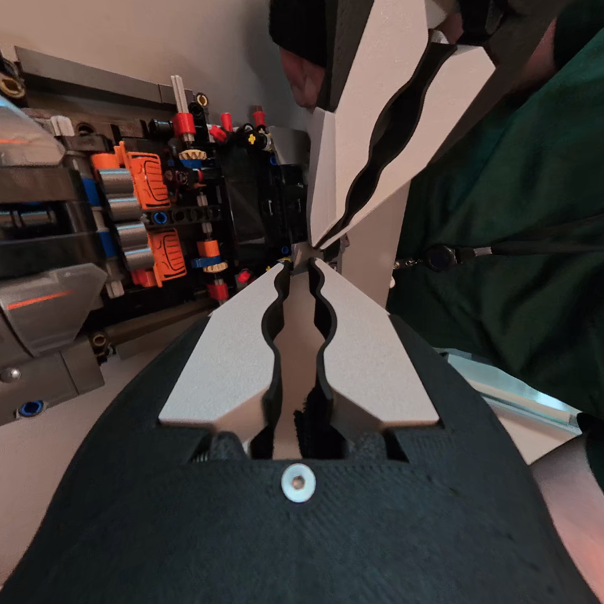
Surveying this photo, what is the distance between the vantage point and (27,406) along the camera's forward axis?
93 millimetres

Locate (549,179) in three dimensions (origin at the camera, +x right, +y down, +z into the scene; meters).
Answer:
(0.222, -0.111, 0.246)

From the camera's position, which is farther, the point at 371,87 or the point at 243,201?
the point at 243,201

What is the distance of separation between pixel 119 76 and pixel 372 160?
4.47 inches

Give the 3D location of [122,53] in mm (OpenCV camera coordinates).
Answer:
(-82, -114, 121)

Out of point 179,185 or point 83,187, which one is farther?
point 179,185

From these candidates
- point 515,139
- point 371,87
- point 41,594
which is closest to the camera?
point 41,594

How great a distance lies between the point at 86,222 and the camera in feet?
0.240

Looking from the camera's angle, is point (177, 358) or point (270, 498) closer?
point (270, 498)

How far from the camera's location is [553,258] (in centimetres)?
25.6

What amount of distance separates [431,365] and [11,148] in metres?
0.116

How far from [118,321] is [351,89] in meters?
0.138

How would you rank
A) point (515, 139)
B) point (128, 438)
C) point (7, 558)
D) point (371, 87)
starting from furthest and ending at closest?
point (515, 139) > point (7, 558) > point (371, 87) > point (128, 438)

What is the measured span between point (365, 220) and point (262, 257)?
0.155 m

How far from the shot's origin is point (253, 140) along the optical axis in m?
0.126

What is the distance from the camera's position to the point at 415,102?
0.108m

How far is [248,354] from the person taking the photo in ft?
0.264

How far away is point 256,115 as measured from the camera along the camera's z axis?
152 mm

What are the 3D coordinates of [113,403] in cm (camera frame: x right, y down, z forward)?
(-4.6, 2.4, 6.8)

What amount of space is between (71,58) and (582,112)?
359mm

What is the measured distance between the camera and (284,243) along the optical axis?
15.4 centimetres

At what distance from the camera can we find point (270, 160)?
143 millimetres

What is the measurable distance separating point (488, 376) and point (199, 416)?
202.7 cm
